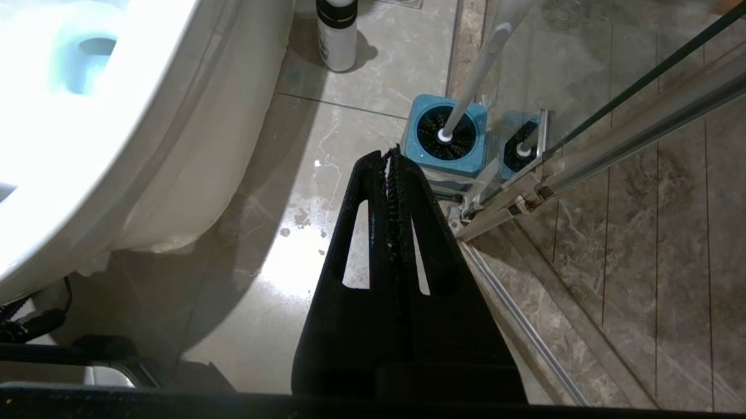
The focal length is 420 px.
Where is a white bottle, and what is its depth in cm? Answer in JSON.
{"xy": [337, 11], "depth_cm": 58.9}
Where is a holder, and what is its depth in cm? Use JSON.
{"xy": [446, 137], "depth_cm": 53.5}
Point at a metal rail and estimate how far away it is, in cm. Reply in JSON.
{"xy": [640, 131], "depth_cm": 24.1}
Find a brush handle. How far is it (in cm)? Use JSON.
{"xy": [498, 37], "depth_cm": 35.0}
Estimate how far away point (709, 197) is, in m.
0.66
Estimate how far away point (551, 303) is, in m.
0.58
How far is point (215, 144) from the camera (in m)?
0.57
